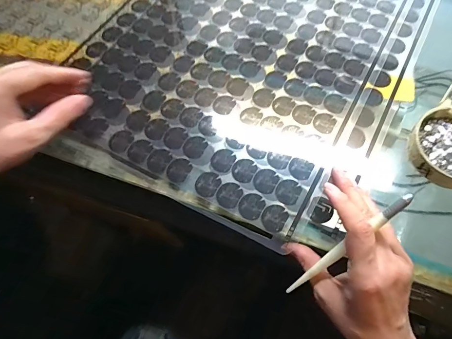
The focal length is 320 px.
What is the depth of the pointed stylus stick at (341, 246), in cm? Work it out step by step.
Opposite edges: (285, 292), (412, 194)
True size ≈ 13.0 cm
Size in pixels = √((412 - 285)² + (292 - 194)²) = 160 px
Depth = focal length × true size / size in pixels = 320 × 13.0 / 160 = 26.0 cm
